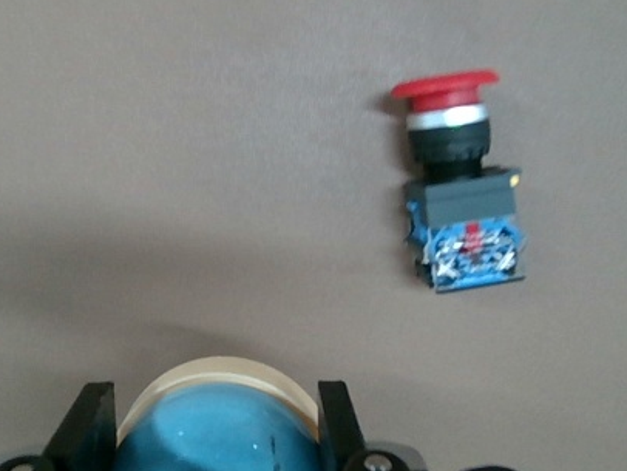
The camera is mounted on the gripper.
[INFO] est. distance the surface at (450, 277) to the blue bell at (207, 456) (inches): 4.5
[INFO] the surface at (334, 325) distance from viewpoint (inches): 9.7
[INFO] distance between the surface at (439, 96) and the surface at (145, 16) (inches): 4.6
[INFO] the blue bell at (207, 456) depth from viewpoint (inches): 5.5
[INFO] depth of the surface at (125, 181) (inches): 9.1
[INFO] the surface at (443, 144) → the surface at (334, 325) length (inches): 3.3
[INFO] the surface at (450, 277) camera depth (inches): 8.6
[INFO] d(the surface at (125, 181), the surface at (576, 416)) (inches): 8.2
